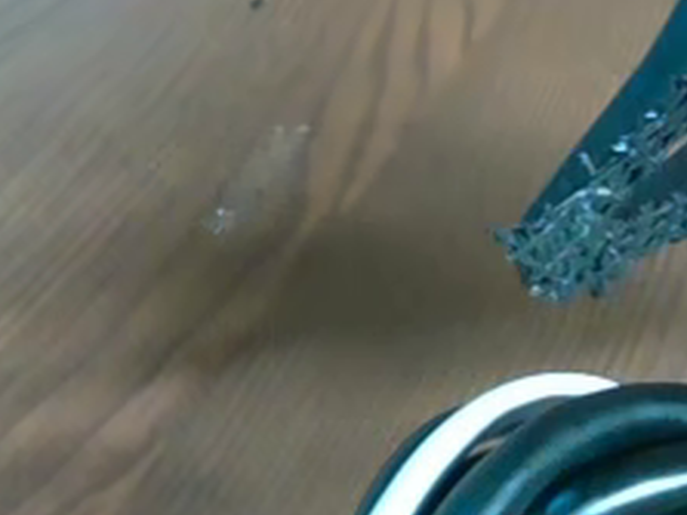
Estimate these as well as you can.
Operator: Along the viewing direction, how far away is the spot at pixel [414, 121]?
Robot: 50.4 cm
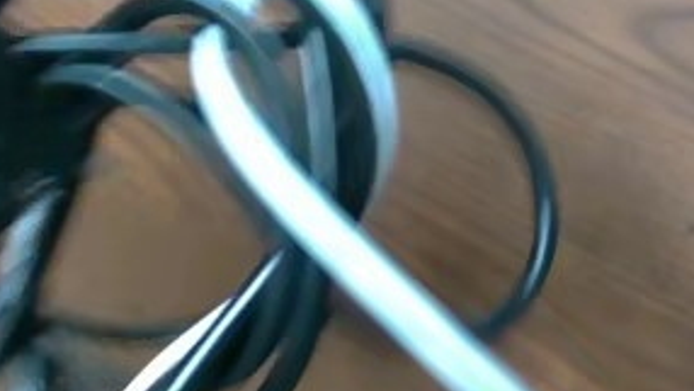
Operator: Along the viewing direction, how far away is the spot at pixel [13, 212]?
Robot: 13.2 cm
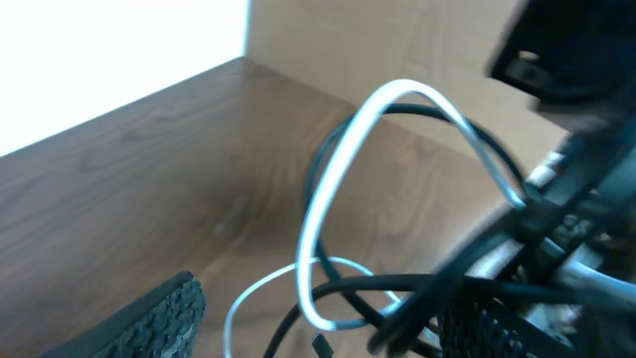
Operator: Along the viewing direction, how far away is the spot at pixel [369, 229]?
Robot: 53.0 cm
